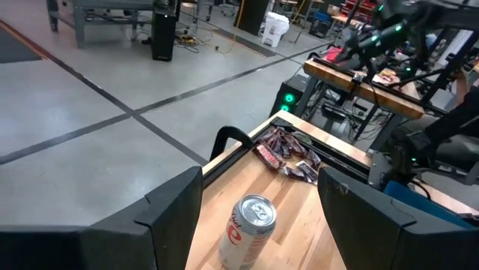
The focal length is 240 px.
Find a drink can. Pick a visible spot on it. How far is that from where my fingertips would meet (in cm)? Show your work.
Where the fingertips would meet: pixel (263, 179), depth ≈ 11.0 cm
Drink can: pixel (251, 224), depth ≈ 32.2 cm
Ahead = object depth - fingertip depth = 32.2 - 11.0 = 21.2 cm
Right of the fingertips ≈ 0.3 cm
Down from the fingertips ≈ 9.7 cm
Straight-line distance = √(ahead² + right² + down²) = √(21.2² + 0.3² + 9.7²) = 23.3 cm
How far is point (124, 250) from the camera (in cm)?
4.6
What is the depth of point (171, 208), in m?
0.07
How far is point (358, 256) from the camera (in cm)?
7.8
